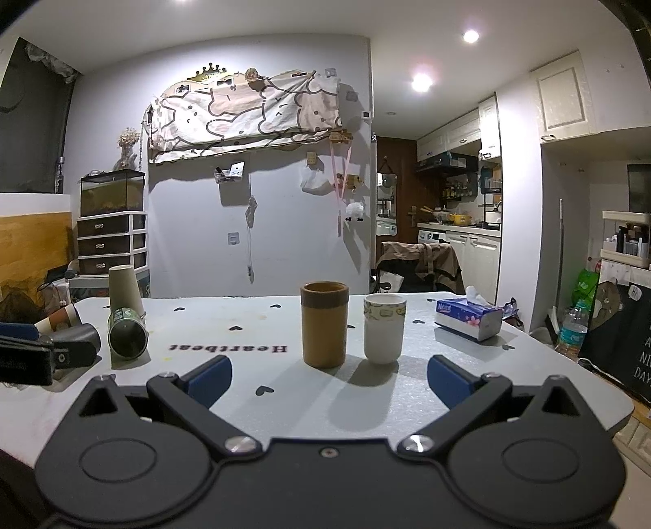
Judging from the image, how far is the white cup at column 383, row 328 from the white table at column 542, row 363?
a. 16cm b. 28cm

b.

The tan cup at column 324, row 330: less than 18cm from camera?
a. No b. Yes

a.

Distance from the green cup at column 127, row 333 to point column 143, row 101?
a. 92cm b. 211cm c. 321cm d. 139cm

d.

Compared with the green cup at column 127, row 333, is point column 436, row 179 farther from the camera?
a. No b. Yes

b.

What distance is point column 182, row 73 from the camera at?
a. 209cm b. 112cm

b.

